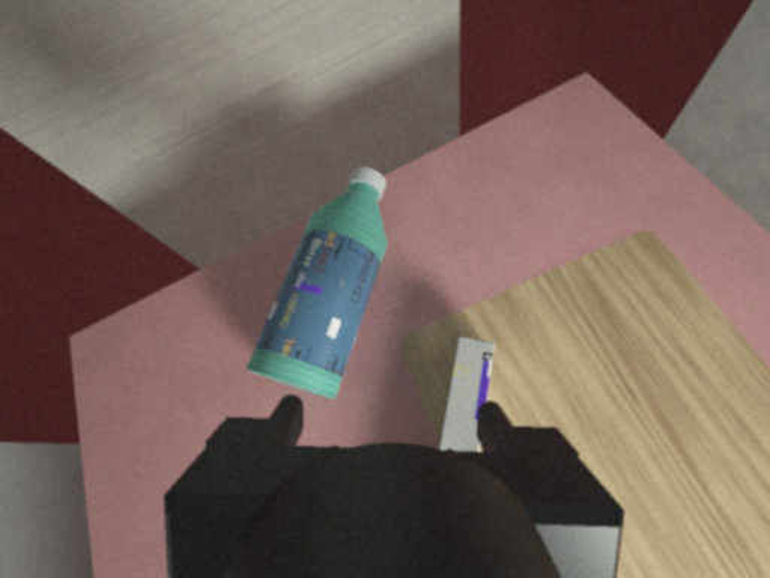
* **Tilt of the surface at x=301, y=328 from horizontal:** 13°
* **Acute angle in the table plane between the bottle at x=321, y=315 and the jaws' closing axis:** 74°
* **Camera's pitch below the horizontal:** 65°
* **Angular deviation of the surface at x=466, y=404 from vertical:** 90°
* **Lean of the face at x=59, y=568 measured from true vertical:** 0°
